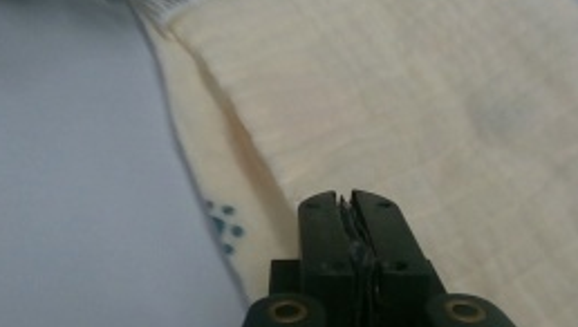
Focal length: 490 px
[INFO] the cloth located at x=500, y=126 distance from the point at x=222, y=124 (centimeters): 9.2
[INFO] the point at x=19, y=281 to the point at x=70, y=59 straight line (centimeters): 8.7
[INFO] sensor-to-point at x=12, y=5 distance (centimeters): 20.4
[INFO] the cloth located at x=500, y=126 z-depth (centimeters): 15.9
[INFO] camera distance difference the point at x=500, y=128 vs the point at x=437, y=294 (centimeters): 8.1
[INFO] the point at x=70, y=59 observed depth (centimeters): 18.6
[INFO] farther item, the point at x=5, y=319 vs the point at x=222, y=124: point at x=222, y=124
[INFO] the point at x=19, y=281 depth value (centimeters): 13.6
